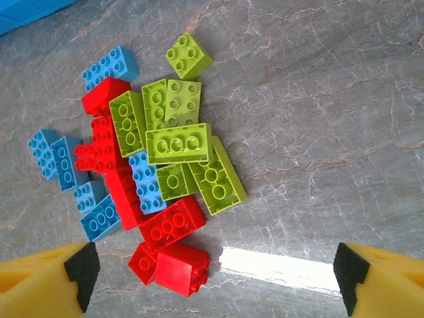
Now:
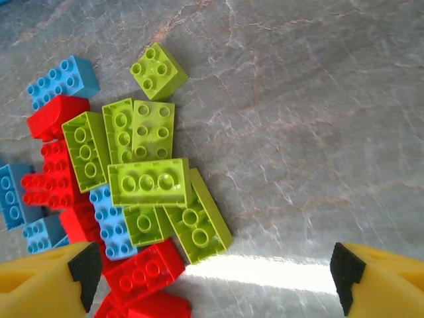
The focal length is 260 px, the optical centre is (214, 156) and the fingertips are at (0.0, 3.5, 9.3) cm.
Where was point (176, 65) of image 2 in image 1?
[203, 50]
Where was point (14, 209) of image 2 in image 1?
[68, 174]
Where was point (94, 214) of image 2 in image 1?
[132, 175]
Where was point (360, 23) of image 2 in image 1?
[358, 9]
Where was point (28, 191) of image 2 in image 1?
[79, 159]
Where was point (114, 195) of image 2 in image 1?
[149, 156]
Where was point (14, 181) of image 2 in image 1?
[69, 151]
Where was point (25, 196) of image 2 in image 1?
[77, 162]
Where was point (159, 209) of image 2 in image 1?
[186, 168]
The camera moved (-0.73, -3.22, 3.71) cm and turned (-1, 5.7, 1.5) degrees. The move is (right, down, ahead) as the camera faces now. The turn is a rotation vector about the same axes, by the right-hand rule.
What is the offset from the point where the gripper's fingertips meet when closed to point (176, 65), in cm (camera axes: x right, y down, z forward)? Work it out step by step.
Match in image 1: (203, 50)
Lens distortion: small
With the camera's turn undone = (203, 50) rotated by (1, -5.7, -1.5) degrees = (174, 44)
Parallax in y = 44 - 65 = -21 px
Pixels from centre = 44 - 156 = -112 px
Depth = (focal length * move down - pixels from centre * move ahead) / parallax = (260 * (-3.22) - (-112) * 3.71) / (-21) = (-837.2 - (-415.52)) / (-21) = -421.68 / (-21) = 20.1 cm
Right of the camera = (x - centre x) * depth / focal length = (176 - 214) * 20.1 / 260 = -2.9 cm
Down from the camera = (y - centre y) * depth / focal length = (65 - 156) * 20.1 / 260 = -7.0 cm
Offset = (right, down, depth) - fingertips = (-2.9, -7.0, 20.1) - (0.0, 3.5, 9.3) = (-2.9, -10.5, 10.8) cm
Between the fingers? no
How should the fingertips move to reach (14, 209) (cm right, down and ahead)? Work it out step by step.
Match in image 1: (68, 174)
Lens distortion: small
With the camera's turn undone = (68, 174) rotated by (1, -5.7, -1.5) degrees = (33, 175)
Parallax in y = 175 - 209 = -34 px
Pixels from centre = 175 - 156 = 19 px
Depth = (focal length * move down - pixels from centre * move ahead) / parallax = (260 * (-3.22) - 19 * 3.71) / (-34) = (-837.2 - 70.49) / (-34) = -907.69 / (-34) = 26.7 cm
Right of the camera: about -20.8 cm
Down from the camera: about 5.5 cm
Offset = (right, down, depth) - fingertips = (-20.8, 5.5, 26.7) - (0.0, 3.5, 9.3) = (-20.8, 2.0, 17.4) cm
Between the fingers? no
